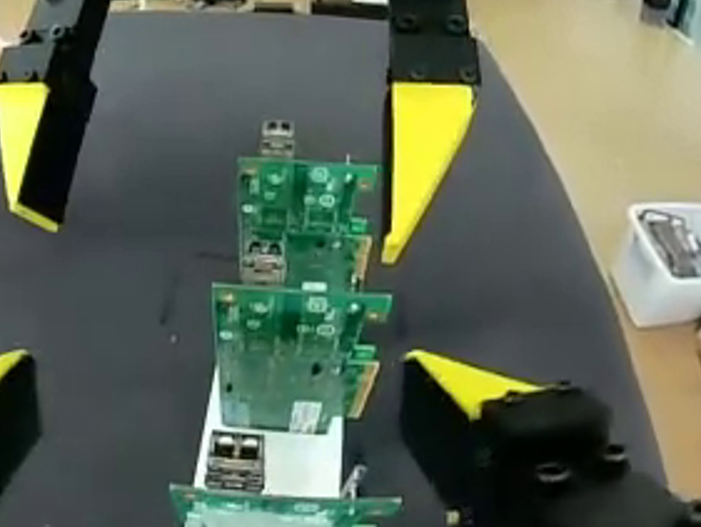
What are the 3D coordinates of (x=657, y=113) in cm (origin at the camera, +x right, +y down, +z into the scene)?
(155.8, -64.2, 222.6)

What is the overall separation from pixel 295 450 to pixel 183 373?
3.41 inches

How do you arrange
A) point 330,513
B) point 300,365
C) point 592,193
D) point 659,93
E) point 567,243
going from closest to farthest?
point 330,513 < point 300,365 < point 567,243 < point 592,193 < point 659,93

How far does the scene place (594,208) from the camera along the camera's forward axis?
168.3 cm

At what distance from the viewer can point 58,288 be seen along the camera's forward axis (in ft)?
1.119

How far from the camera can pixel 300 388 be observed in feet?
0.782

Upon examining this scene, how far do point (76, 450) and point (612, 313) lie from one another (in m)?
0.393

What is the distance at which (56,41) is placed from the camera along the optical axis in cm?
11.8

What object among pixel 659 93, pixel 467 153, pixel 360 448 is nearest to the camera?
pixel 360 448

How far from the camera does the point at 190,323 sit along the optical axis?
341mm

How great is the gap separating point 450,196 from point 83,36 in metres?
0.379

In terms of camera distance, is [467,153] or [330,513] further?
[467,153]

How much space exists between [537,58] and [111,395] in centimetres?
266.0

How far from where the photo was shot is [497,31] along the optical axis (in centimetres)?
262.4

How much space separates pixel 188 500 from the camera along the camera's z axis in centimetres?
14.1

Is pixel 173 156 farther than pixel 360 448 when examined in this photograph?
Yes

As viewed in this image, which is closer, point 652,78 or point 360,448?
point 360,448

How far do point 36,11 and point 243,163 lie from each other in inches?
4.84

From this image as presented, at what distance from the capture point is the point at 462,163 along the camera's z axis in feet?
1.660

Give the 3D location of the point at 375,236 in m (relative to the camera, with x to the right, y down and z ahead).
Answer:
(0.020, -0.021, 0.421)

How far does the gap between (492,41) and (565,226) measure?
7.903 ft

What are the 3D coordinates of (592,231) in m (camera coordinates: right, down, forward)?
(0.800, -0.075, 1.606)

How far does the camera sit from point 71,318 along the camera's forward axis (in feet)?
1.068
